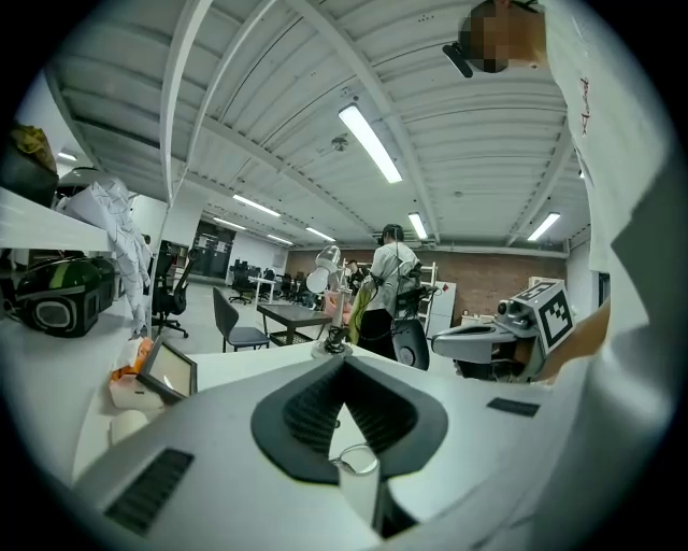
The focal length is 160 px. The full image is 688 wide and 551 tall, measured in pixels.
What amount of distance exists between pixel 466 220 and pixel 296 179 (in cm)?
371.3

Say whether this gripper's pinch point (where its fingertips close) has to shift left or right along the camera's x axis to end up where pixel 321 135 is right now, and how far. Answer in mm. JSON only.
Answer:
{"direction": "left", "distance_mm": 276}

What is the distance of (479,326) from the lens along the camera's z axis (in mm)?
188

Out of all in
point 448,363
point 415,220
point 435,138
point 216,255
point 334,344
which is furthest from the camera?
point 216,255

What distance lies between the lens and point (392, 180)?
1.966 meters

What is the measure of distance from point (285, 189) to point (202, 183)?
1998mm

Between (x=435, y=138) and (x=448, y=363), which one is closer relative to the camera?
(x=435, y=138)

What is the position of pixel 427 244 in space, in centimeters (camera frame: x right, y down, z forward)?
(244.1, -78.8, 430.3)

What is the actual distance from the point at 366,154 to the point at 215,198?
421.5 cm

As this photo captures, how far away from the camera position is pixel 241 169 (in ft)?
8.405

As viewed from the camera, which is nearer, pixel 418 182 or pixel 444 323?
pixel 418 182

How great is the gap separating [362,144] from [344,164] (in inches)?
36.99

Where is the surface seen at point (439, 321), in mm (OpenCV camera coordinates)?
(2444, 1236, 3642)

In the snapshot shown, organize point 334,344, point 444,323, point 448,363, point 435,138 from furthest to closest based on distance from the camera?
point 444,323 > point 448,363 > point 435,138 > point 334,344

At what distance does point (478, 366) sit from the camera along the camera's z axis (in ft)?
0.557

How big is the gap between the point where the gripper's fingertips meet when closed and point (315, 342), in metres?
0.529

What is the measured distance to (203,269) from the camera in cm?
420.2

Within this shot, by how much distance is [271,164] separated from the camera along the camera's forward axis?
2.203m

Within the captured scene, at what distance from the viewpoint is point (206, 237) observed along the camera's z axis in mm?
4243

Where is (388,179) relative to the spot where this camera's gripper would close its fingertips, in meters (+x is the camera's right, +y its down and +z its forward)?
(0.614, -1.301, 1.844)

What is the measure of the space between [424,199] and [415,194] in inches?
12.48

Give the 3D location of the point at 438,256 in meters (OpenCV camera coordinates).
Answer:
(2.855, -0.465, 4.406)

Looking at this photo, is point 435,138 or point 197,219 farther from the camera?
point 197,219

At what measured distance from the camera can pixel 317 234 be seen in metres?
4.905

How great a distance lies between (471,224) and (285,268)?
581.5 centimetres

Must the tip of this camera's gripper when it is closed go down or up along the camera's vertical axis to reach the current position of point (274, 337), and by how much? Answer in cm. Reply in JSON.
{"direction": "down", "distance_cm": 63.0}

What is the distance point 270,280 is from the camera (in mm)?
4840
